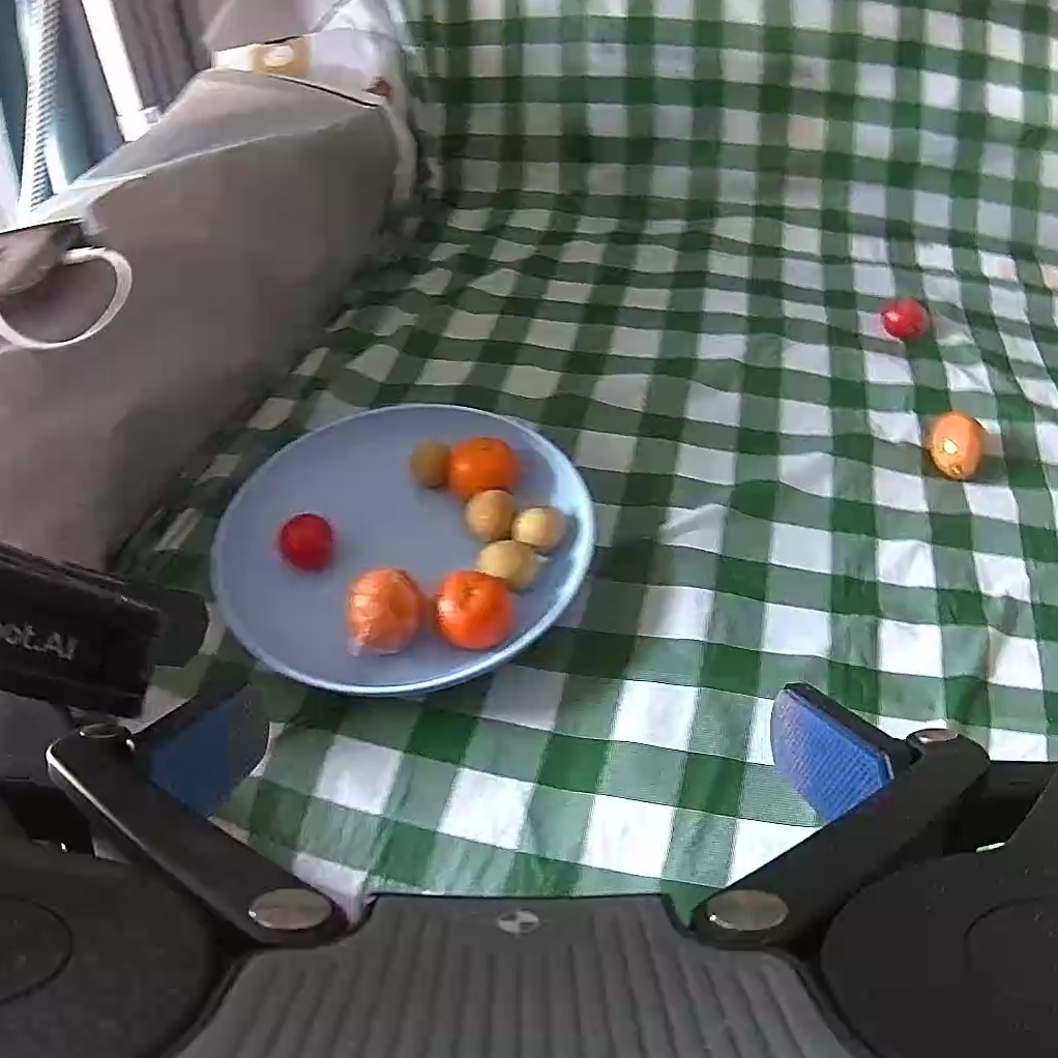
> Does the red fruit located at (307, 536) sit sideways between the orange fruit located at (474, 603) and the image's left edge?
Yes.
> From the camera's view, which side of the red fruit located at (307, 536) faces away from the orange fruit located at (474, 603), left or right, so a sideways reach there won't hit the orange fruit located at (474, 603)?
Left.
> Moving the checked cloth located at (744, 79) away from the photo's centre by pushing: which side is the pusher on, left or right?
Left.
